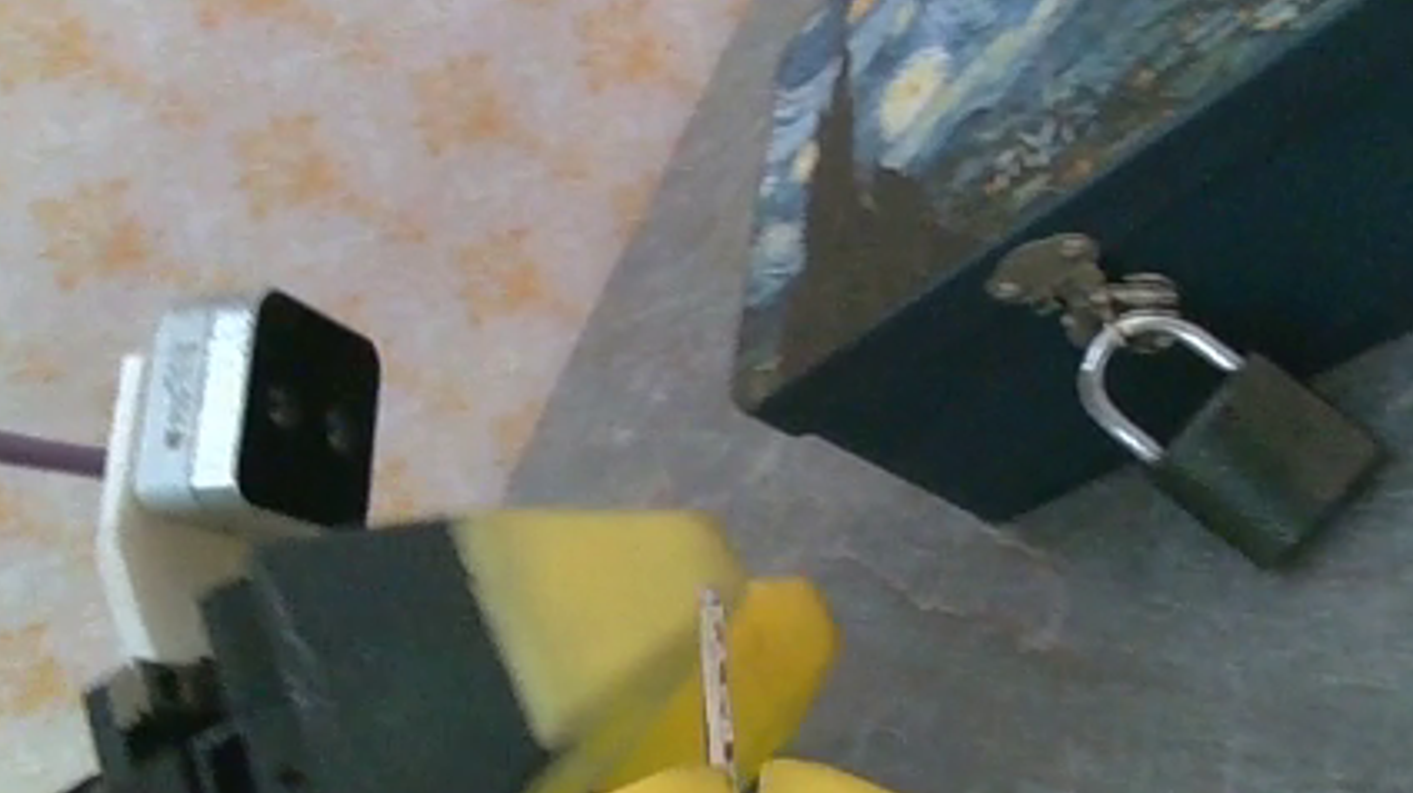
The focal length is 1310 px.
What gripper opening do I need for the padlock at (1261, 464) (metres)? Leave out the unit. 0.030
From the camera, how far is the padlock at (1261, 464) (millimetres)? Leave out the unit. 230
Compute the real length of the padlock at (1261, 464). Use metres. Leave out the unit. 0.051
